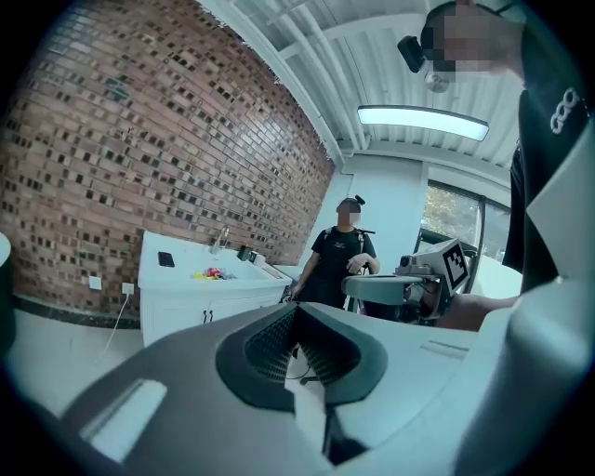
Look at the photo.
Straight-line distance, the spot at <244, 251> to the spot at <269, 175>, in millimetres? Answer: 743
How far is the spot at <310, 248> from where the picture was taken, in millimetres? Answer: 2139
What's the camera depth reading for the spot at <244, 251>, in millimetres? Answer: 1189
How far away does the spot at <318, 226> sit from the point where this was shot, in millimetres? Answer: 2140
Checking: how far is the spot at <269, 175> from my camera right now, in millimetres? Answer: 1260
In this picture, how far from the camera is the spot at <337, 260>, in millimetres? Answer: 1097
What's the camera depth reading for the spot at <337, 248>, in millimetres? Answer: 1122
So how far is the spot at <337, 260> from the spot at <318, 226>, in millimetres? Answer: 1100
